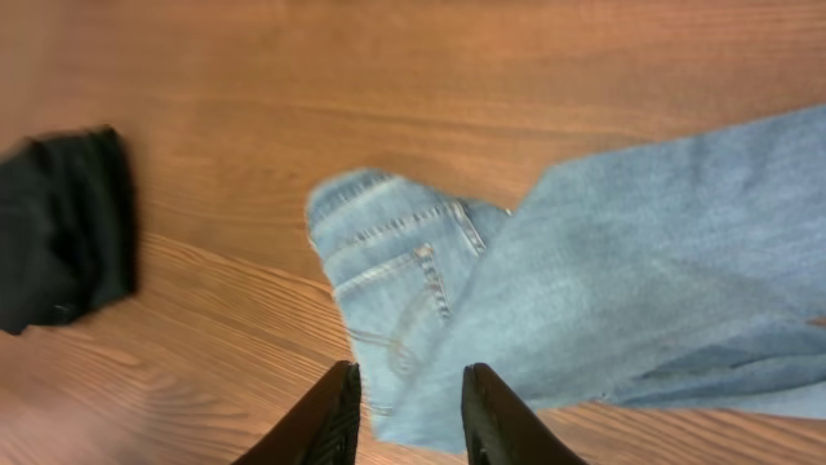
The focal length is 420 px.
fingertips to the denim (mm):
317
